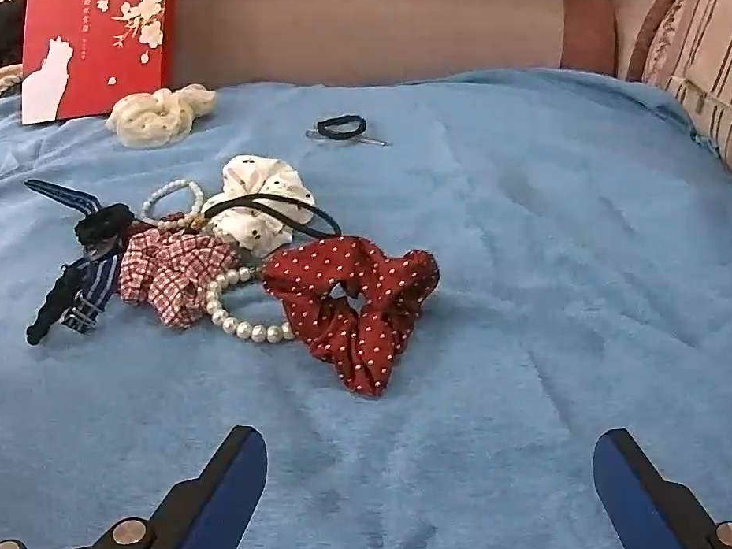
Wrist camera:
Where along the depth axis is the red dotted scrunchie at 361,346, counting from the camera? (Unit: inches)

9.7 inches

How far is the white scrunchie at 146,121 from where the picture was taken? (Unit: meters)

0.423 meters

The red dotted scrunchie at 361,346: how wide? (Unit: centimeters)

8.8 centimeters

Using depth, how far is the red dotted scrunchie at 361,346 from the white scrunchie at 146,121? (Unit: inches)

15.0 inches

